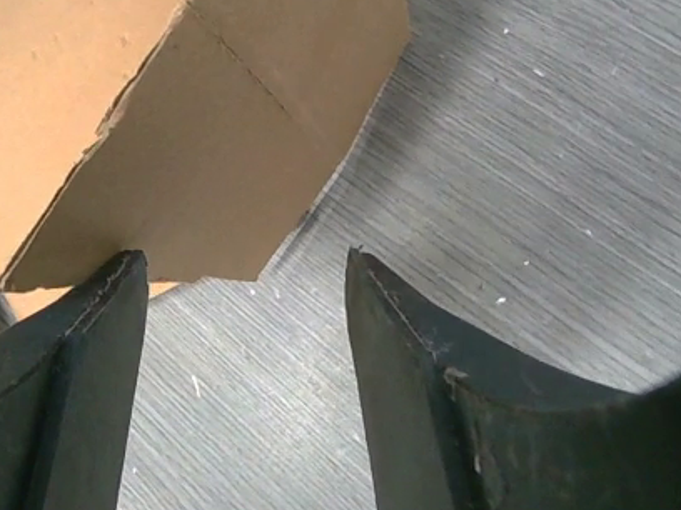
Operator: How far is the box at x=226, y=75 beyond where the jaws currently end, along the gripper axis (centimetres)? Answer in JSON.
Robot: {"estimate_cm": 2.6}
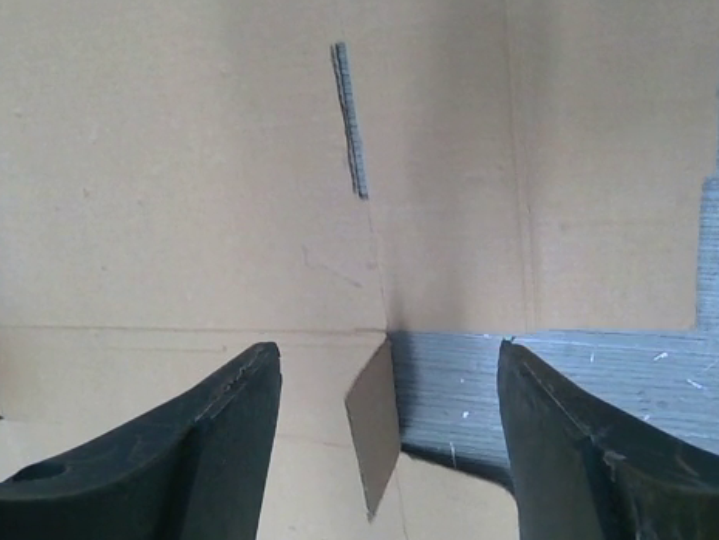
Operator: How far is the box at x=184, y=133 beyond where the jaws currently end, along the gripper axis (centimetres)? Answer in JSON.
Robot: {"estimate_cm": 13.3}
